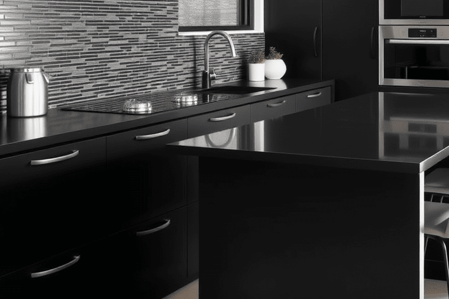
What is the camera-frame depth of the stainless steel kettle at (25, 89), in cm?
347.9
